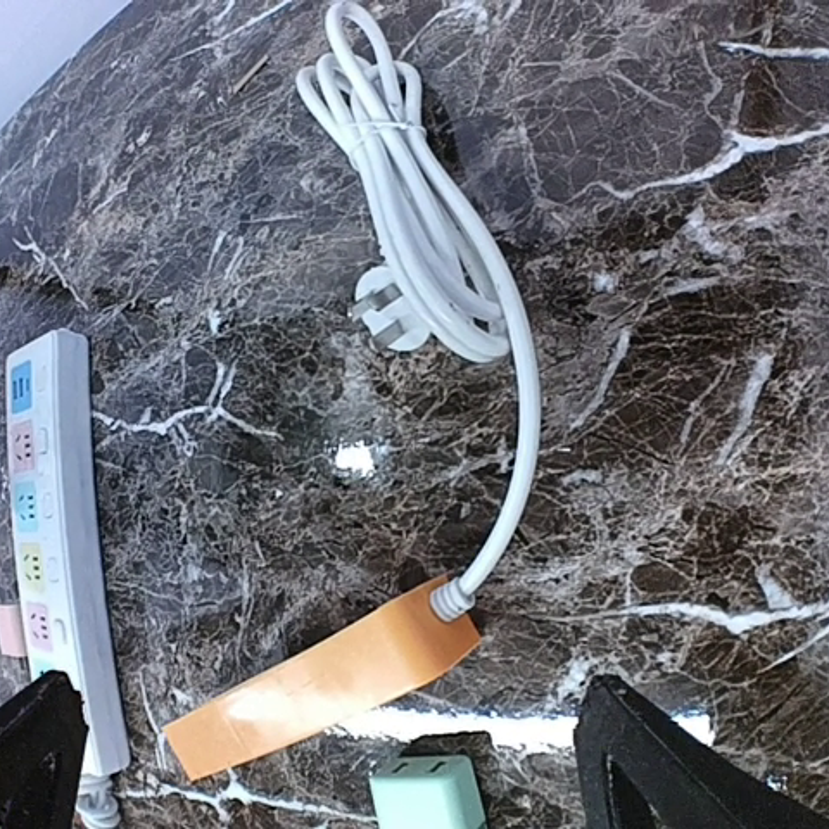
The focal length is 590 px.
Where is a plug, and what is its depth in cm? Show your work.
Location: (384, 310)
Opposite edges: (361, 277), (408, 351)
Apparent span = √((408 - 361)² + (351 - 277)²) = 88 px
Actual span ≈ 3.4 cm
Distance = focal length · actual span / apparent span = 590 · 3.4 / 88 = 22.8 cm
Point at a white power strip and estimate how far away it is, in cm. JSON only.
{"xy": [57, 548], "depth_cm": 34.1}
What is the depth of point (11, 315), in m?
0.46
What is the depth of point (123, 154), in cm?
37.7
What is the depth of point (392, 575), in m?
0.24
